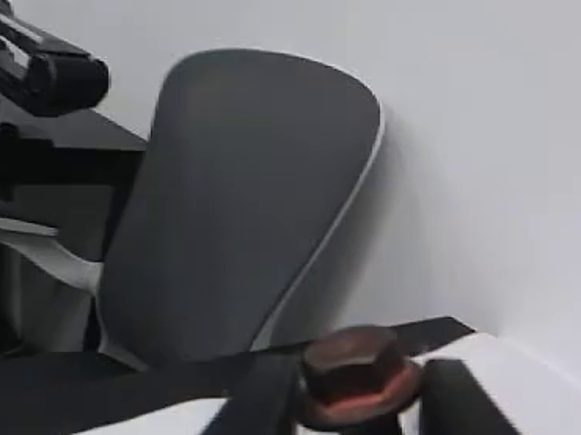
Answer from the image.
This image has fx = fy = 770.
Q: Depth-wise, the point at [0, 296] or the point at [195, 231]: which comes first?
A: The point at [195, 231] is nearer the lens.
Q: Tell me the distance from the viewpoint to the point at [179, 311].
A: The depth is 1.16 m.
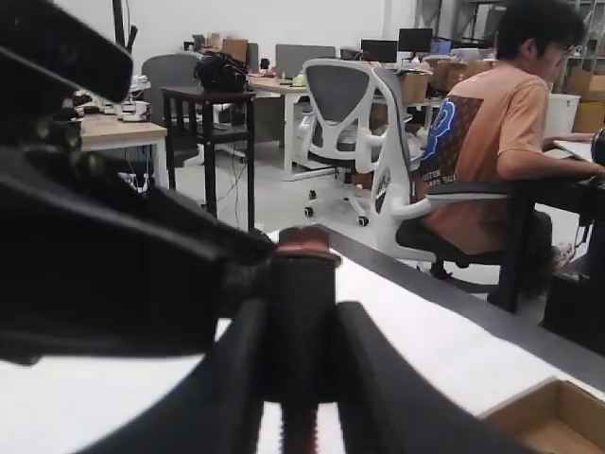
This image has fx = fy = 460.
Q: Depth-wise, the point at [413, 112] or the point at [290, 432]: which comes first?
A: The point at [290, 432] is nearer the lens.
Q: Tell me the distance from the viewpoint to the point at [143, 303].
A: The depth is 0.10 m.
